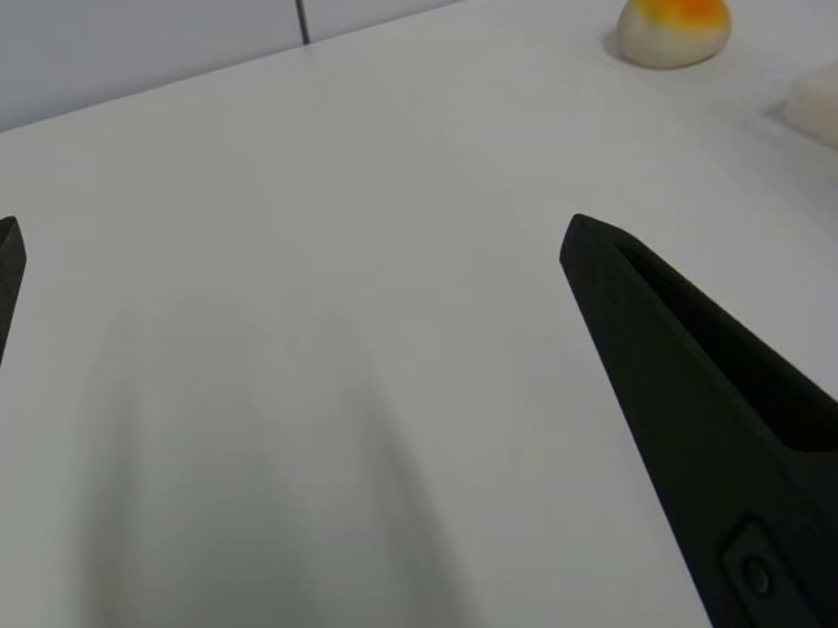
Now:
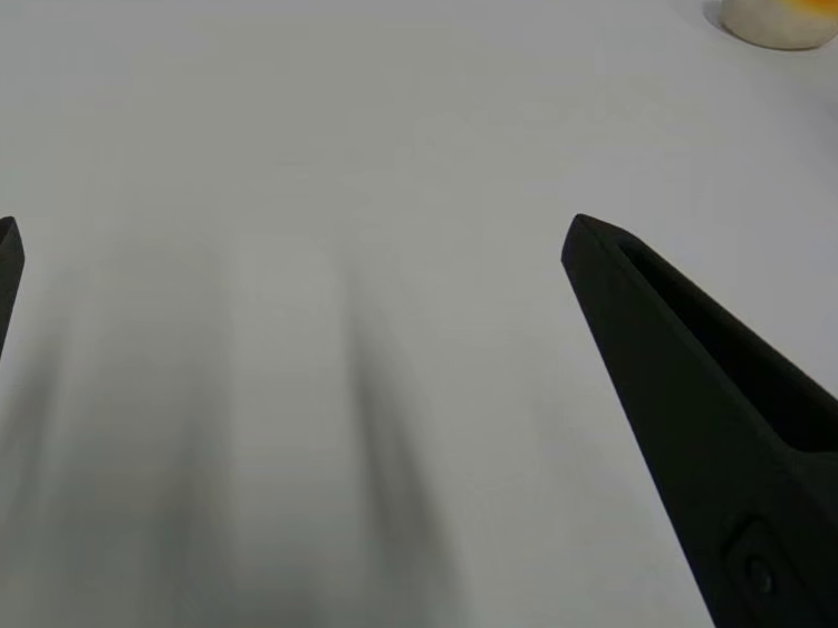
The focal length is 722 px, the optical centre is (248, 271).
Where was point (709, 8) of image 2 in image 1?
[606, 39]
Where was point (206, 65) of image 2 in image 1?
[164, 246]
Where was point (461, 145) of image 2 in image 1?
[407, 266]
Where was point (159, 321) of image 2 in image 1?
[173, 541]
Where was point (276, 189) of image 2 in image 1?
[250, 366]
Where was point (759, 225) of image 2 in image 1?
[694, 273]
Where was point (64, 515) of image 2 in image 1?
out of view
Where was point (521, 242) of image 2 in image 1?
[479, 358]
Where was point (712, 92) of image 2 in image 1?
[626, 134]
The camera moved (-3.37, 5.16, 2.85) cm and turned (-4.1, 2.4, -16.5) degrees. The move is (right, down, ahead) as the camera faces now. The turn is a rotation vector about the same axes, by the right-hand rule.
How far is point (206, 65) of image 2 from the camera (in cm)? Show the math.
In image 1: (164, 246)
Lens distortion: small
Corrected for the turn = (164, 246) rotated by (4.1, -2.4, 16.5) degrees = (151, 167)
Disparity in y = 167 − 65 = 102 px
Pixels from centre = 167 − 271 = -104 px
Depth = (focal length × move down − pixels from centre × move ahead) ÷ disparity = (722 × 5.16 − (-104) × 2.85) ÷ 102 = (3725.52 − (-296.4)) ÷ 102 = 4021.92 ÷ 102 = 39.4 cm
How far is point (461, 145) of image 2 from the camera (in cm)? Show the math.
In image 1: (407, 266)
Lens distortion: small
Corrected for the turn = (407, 266) rotated by (4.1, -2.4, 16.5) degrees = (378, 256)
Disparity in y = 256 − 145 = 111 px
Pixels from centre = 256 − 271 = -15 px
Depth = (focal length × move down − pixels from centre × move ahead) ÷ disparity = (722 × 5.16 − (-15) × 2.85) ÷ 111 = (3725.52 − (-42.75)) ÷ 111 = 3768.27 ÷ 111 = 33.9 cm
